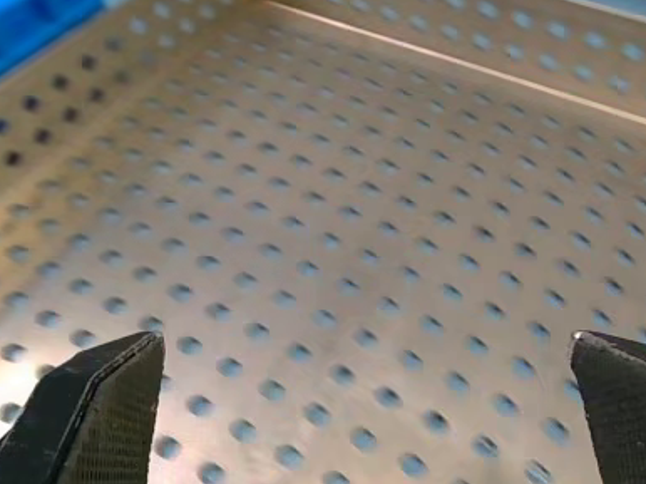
### I'd like to know the distance between the point at [292, 129] and the point at [151, 252]. Use cm. Format: JSON
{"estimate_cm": 8.7}

### Which is nearer to us in this shot, the point at [385, 250] or the point at [556, 123]? Format: JSON
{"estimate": "point at [385, 250]"}

### The point at [385, 250] from the point at [610, 419], distance? Use cm. Format: JSON
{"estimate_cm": 15.6}

### What's the z-distance of the point at [292, 129] from the camera? Use cm. Format: JSON
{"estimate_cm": 29.0}

